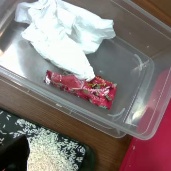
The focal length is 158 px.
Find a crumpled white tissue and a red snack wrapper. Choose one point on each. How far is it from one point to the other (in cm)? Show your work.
Crumpled white tissue: pixel (64, 33), depth: about 28.3 cm
Red snack wrapper: pixel (82, 87), depth: about 29.0 cm
Difference across the image: about 10.2 cm
Depth difference = 29.0 - 28.3 = 0.7 cm
Distance = sqrt(difference across the image^2 + depth difference^2) = sqrt(10.2^2 + 0.7^2) = 10.2 cm
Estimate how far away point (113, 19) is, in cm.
29.1
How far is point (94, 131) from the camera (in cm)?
30.7
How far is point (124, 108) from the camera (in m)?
0.325
